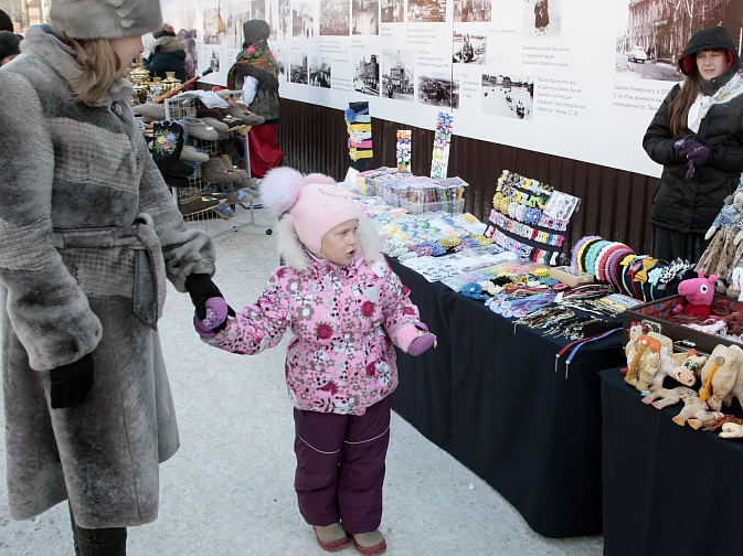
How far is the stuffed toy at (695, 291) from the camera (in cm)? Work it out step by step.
Opposite edges: (701, 270), (692, 315)
Actual size ≈ 15.7 cm
Apparent size = sqrt((701 - 692)^2 + (315 - 270)^2) = 46 px
Focal length ≈ 740 px
Depth = focal length * actual size / apparent size = 740 * 15.7 / 46 = 252.6 cm
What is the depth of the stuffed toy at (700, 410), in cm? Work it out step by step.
Opposite edges: (684, 398), (718, 417)
Actual size ≈ 11.0 cm
Apparent size = sqrt((718 - 684)^2 + (417 - 398)^2) = 39 px
Depth = focal length * actual size / apparent size = 740 * 11.0 / 39 = 208.7 cm
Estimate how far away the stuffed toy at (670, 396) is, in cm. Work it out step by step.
Opposite edges: (642, 402), (696, 391)
Actual size ≈ 15.8 cm
Apparent size = sqrt((696 - 642)^2 + (402 - 391)^2) = 55 px
Depth = focal length * actual size / apparent size = 740 * 15.8 / 55 = 212.6 cm
